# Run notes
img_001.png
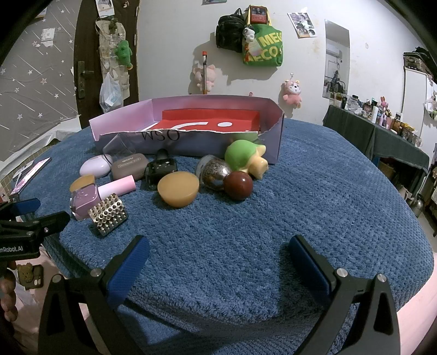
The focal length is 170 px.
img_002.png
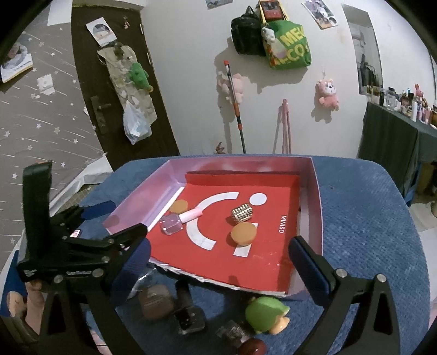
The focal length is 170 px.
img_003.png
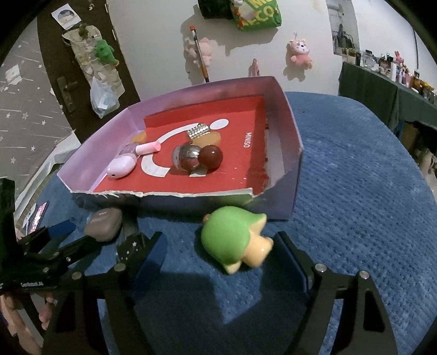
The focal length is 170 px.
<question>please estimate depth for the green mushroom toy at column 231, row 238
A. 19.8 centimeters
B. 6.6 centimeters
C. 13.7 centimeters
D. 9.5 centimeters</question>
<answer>D</answer>
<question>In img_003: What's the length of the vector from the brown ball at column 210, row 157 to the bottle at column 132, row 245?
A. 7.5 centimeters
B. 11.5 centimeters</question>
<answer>B</answer>
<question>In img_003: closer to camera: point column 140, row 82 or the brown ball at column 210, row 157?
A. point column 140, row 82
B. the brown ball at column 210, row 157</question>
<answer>B</answer>
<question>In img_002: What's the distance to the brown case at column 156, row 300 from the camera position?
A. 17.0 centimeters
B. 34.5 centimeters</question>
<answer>A</answer>
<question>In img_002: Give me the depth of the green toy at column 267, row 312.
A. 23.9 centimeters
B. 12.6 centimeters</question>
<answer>B</answer>
